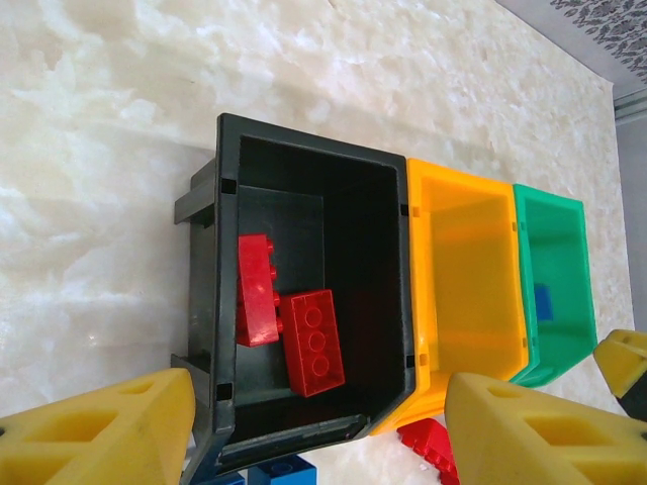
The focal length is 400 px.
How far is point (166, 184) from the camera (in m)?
0.24
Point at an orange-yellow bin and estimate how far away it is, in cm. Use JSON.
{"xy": [466, 285], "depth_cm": 33.5}
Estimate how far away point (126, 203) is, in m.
0.23
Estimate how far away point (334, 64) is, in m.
0.33
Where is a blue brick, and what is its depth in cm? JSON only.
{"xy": [290, 470], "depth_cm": 23.4}
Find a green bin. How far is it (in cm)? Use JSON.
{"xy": [553, 252], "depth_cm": 38.9}
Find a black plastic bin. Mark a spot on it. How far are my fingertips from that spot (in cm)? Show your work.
Where the fingertips would meet: at (320, 390), depth: about 9.4 cm
Black plastic bin: at (327, 199), depth: about 29.7 cm
Forward = object depth - fingertip depth = 29.7 - 9.4 = 20.3 cm
Right of the fingertips: about 0.7 cm
Down from the fingertips: about -6.9 cm
Straight-line distance = sqrt(forward^2 + right^2 + down^2) = sqrt(20.3^2 + 0.7^2 + (-6.9)^2) = 21.5 cm
